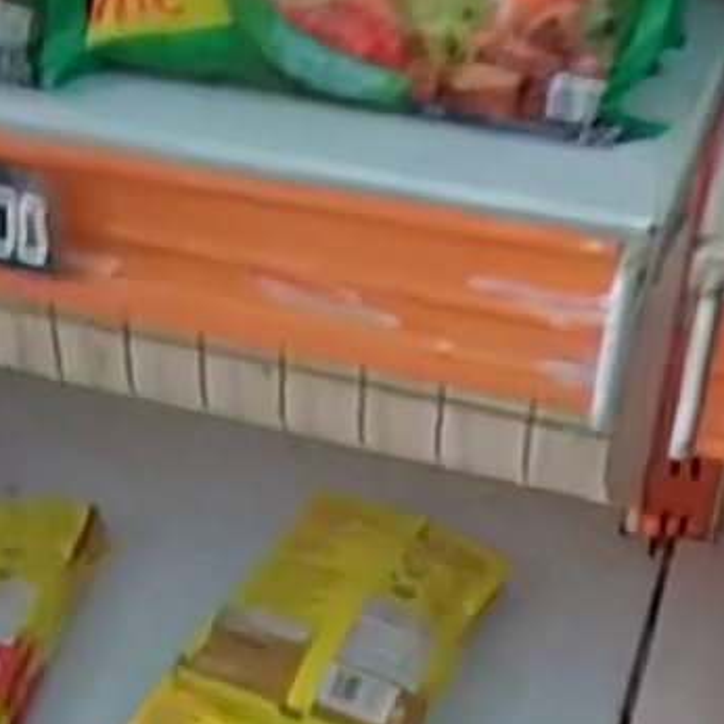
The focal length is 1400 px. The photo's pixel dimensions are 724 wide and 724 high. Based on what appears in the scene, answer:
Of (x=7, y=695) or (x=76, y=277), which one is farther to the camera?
(x=7, y=695)

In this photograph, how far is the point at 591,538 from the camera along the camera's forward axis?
74.0cm

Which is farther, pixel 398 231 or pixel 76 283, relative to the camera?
pixel 76 283

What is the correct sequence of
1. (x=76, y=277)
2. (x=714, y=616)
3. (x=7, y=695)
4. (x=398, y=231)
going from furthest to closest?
(x=714, y=616) > (x=7, y=695) > (x=76, y=277) > (x=398, y=231)

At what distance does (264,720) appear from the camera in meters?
0.574

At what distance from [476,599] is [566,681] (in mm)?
58

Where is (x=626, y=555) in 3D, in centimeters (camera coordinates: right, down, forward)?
(13.8, 10.1, 73.0)

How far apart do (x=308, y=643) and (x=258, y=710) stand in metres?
0.042

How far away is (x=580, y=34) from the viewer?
0.306 metres

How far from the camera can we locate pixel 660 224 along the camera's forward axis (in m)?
0.287

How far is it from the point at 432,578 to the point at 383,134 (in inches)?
14.35

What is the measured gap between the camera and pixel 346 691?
0.590 m

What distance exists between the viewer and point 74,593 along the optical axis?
26.90 inches

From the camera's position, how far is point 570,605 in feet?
2.282

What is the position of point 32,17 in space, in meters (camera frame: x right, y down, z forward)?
(-0.077, -0.081, 0.331)

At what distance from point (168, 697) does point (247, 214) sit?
335 millimetres

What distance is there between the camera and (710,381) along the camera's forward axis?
11.01 inches

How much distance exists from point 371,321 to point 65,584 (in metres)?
0.423

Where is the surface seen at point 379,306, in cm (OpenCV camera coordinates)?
(0.4, -1.2, 30.1)

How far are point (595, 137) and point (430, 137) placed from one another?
0.036 meters

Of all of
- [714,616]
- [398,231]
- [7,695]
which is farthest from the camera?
[714,616]

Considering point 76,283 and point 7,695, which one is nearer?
point 76,283

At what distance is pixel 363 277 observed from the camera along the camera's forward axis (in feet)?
0.982
